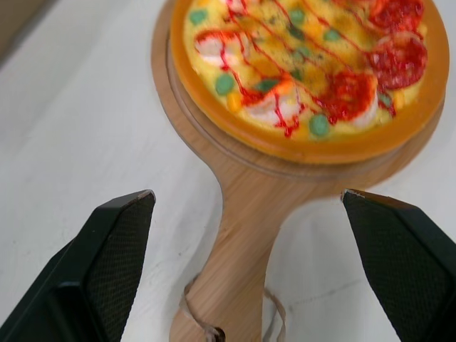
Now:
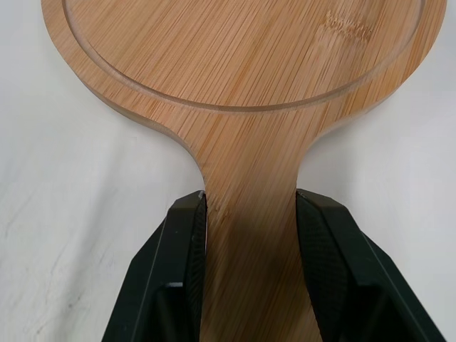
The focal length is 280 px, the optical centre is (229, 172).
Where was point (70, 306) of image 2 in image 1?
[177, 249]
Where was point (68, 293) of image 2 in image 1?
[177, 240]
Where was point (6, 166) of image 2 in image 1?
[147, 139]
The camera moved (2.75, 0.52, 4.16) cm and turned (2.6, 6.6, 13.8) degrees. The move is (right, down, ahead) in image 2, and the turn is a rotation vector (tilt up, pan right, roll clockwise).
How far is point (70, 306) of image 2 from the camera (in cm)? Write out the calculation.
Same point in image 1: (177, 249)
Lens distortion: small
With the camera's turn undone = (177, 249) rotated by (-2.6, -6.6, -13.8) degrees = (165, 279)
Shift in x = 165 - 70 = 95 px
Pixels from centre = 165 - 229 = -64 px
Depth = (focal length · move right - pixels from centre · move ahead) / shift = (280 · 2.75 - (-64) · 4.16) / 95 = (770 - (-266.24)) / 95 = 1036.24 / 95 = 10.9 cm
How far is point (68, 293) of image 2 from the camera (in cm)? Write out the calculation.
Same point in image 1: (177, 240)
Lens distortion: small
With the camera's turn undone = (177, 240) rotated by (-2.6, -6.6, -13.8) degrees = (162, 270)
Shift in x = 162 - 68 = 94 px
Pixels from centre = 162 - 229 = -67 px
Depth = (focal length · move right - pixels from centre · move ahead) / shift = (280 · 2.75 - (-67) · 4.16) / 94 = (770 - (-278.72)) / 94 = 1048.72 / 94 = 11.2 cm
